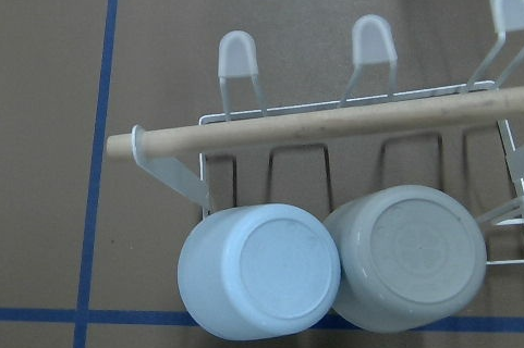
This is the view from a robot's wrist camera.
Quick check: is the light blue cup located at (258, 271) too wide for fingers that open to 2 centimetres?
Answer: Yes.
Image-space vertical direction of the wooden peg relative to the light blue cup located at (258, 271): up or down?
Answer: Up.
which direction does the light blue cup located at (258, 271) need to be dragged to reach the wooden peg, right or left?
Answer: Right.
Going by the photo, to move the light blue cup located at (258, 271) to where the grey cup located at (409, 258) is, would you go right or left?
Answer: Right.
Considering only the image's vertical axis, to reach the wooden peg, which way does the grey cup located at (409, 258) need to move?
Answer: Up.
